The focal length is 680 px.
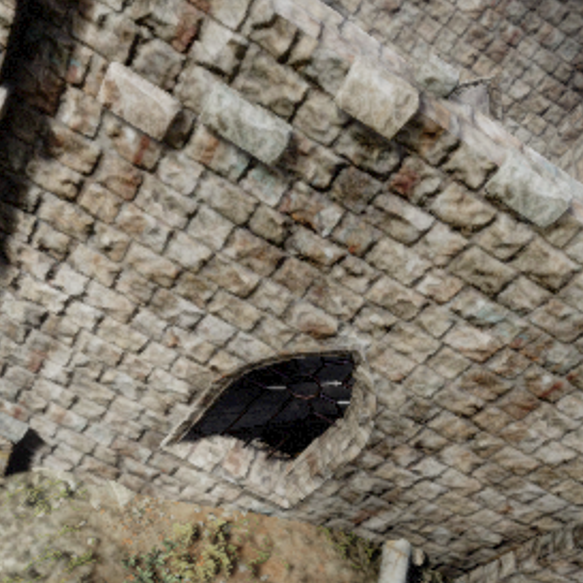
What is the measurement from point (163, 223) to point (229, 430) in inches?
152

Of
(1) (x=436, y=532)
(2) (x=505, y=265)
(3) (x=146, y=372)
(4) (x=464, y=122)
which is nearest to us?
(4) (x=464, y=122)

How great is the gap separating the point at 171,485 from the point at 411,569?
379 cm

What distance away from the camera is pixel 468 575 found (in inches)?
406

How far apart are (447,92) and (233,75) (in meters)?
1.85

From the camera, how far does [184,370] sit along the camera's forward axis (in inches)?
327

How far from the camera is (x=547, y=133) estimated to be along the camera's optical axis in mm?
15719

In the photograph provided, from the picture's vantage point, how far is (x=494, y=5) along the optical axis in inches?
560

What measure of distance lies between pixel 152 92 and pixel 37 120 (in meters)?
1.27

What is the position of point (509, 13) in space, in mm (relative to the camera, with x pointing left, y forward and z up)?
(-4506, 14267, 5650)

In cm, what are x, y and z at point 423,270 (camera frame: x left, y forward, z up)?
(-132, 671, 19)

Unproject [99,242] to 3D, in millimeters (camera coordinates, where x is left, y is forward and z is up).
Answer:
(2001, 7316, 487)

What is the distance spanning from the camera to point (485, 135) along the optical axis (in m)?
6.08

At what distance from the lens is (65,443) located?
9854mm

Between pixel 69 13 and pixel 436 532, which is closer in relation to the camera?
pixel 69 13

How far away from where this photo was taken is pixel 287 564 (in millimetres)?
9367

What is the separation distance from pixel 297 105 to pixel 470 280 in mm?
2371

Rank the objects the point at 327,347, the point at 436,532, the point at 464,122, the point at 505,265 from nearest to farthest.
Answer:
1. the point at 464,122
2. the point at 505,265
3. the point at 327,347
4. the point at 436,532

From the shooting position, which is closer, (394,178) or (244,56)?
(244,56)

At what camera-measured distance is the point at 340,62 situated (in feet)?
18.4

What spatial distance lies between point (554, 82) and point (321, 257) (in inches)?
416

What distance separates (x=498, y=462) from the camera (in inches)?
330

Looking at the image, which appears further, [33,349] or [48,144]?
[33,349]
